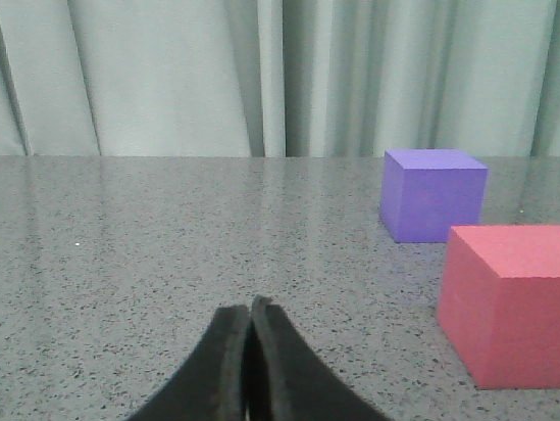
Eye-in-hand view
The pink-red block at column 506, row 298 vs the purple block at column 434, row 188, which is nearer the lens? -> The pink-red block
Hey, how wide's the purple block at column 434, row 188? Spell it out. -> Eight centimetres
